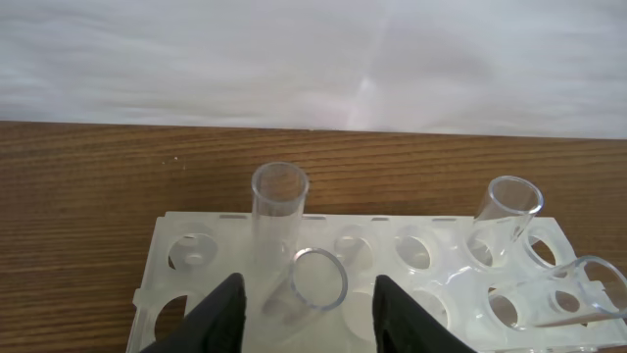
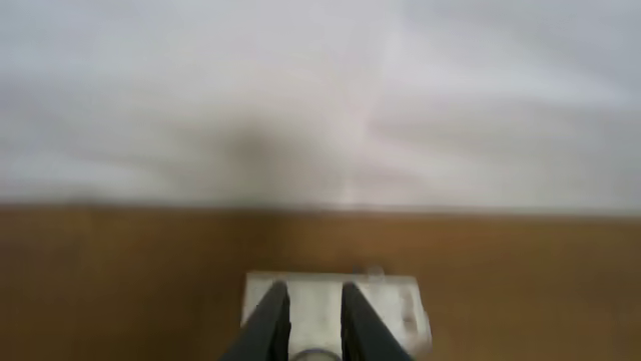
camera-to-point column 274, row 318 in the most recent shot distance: 75 mm
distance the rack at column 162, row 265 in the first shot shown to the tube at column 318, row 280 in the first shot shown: 59 mm
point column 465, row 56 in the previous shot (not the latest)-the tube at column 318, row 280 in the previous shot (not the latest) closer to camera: the tube at column 318, row 280 in the previous shot (not the latest)
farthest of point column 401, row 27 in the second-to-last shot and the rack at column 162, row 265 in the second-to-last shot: point column 401, row 27 in the second-to-last shot
